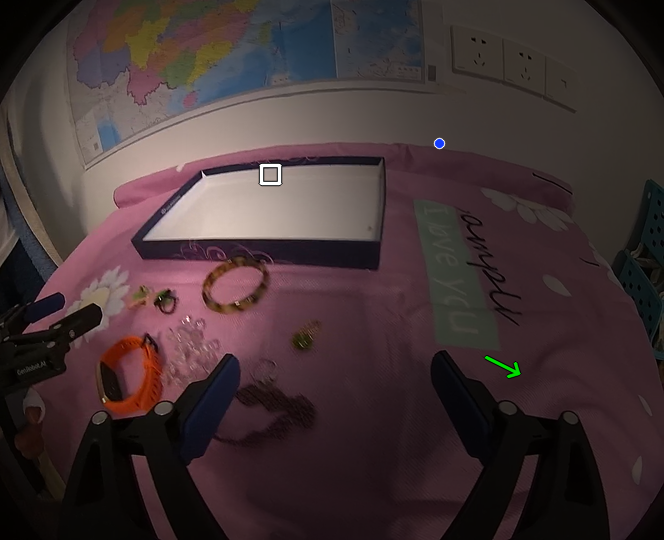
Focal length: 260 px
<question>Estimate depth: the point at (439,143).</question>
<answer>That's 34.1 cm.</answer>
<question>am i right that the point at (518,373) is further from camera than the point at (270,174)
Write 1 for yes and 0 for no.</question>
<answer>0</answer>
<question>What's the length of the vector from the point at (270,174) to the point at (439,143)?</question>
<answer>~27.4 cm</answer>
